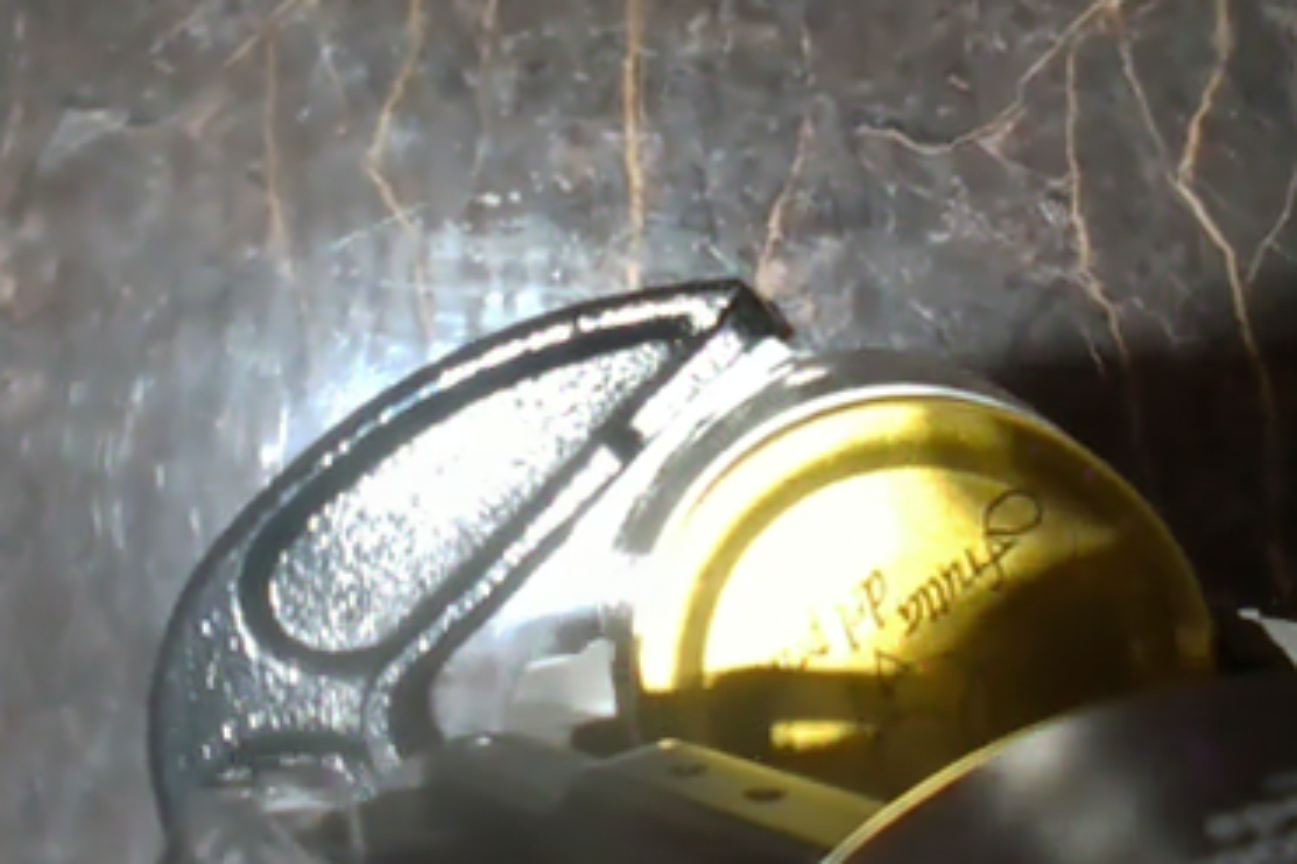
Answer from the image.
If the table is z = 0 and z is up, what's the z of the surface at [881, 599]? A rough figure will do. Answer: It's 10 cm up.
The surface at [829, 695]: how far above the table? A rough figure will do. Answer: It's 10 cm up.
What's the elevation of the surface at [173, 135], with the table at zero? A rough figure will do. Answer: It's 0 cm up.
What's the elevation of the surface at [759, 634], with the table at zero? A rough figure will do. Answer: It's 10 cm up.
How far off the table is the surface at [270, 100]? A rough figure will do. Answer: Its height is 0 cm.
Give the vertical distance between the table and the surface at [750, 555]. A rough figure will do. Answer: Its height is 10 cm.
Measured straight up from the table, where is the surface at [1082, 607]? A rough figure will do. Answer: It's 10 cm up.
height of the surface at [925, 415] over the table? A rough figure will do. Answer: Its height is 10 cm.
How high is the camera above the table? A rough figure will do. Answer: The camera is at 29 cm.
